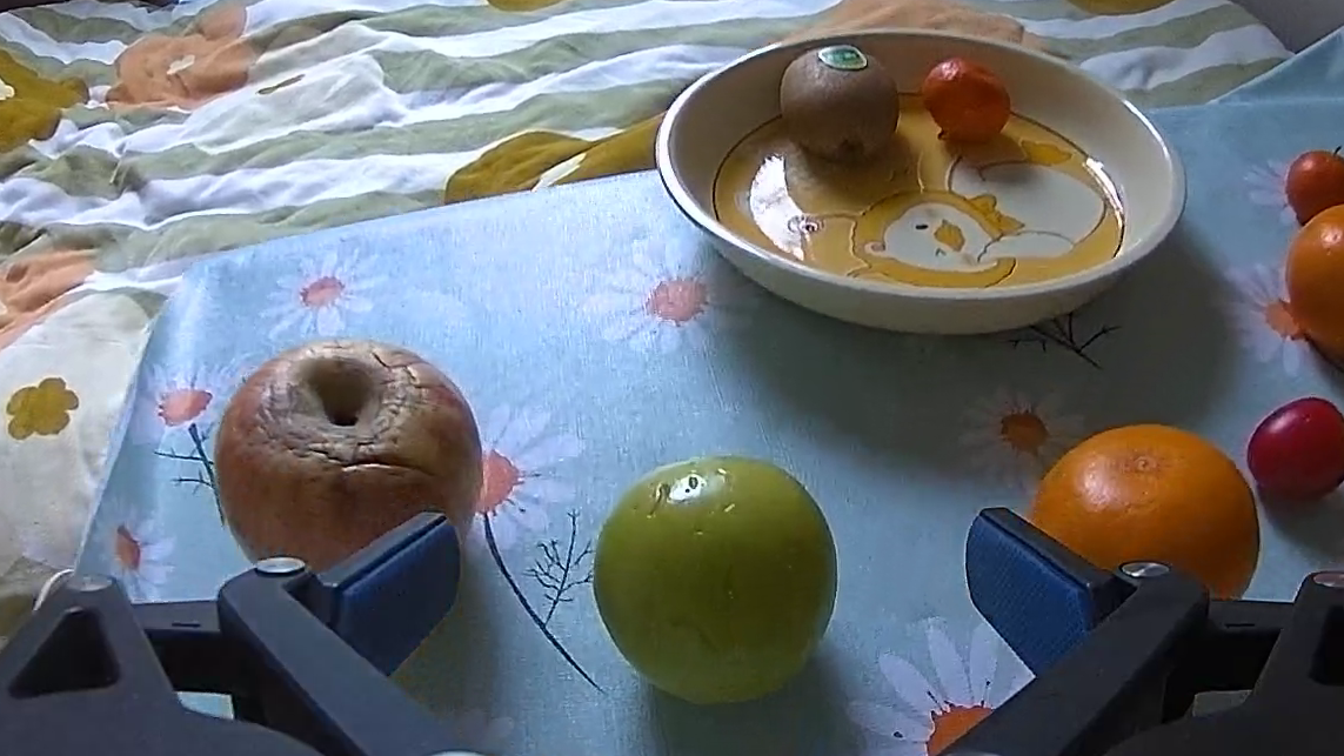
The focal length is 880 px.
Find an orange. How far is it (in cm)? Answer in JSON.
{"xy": [1145, 510], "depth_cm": 17.7}
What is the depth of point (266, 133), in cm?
85.6
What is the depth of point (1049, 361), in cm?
27.2
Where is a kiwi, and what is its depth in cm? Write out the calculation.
Location: (838, 99)
Edges: (779, 105), (898, 105)
Size in the image = 898 - 779 = 119 px
True size ≈ 4.9 cm
Distance = focal length × true size / size in the image = 880 × 4.9 / 119 = 36.2 cm
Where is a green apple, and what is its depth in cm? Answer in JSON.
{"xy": [713, 577], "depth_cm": 17.1}
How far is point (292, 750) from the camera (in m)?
0.06
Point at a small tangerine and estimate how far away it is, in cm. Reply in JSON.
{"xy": [964, 99], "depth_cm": 34.6}
